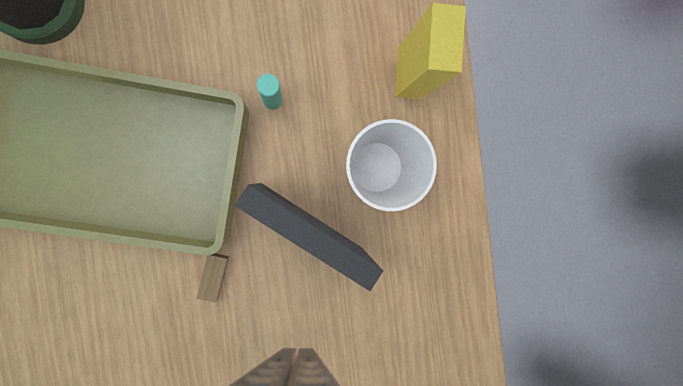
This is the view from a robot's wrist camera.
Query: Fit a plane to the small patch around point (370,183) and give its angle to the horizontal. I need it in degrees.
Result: 0
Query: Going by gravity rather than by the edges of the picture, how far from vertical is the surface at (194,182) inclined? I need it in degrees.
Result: 90
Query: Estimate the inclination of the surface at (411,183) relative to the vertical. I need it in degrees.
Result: 10
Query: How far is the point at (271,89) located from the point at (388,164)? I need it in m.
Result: 0.152
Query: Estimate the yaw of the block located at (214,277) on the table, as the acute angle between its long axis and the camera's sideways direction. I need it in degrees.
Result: 75
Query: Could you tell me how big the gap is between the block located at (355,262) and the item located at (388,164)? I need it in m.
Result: 0.040
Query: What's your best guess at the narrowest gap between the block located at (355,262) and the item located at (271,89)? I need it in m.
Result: 0.077
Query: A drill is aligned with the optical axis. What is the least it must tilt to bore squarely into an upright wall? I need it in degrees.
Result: 84
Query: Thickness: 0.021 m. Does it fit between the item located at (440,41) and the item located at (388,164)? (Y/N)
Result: Y
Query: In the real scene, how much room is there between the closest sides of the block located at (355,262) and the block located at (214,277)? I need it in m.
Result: 0.063
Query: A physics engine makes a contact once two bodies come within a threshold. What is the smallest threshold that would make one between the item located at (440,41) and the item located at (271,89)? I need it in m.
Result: 0.120
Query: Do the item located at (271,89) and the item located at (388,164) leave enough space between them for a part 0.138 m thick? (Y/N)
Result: N
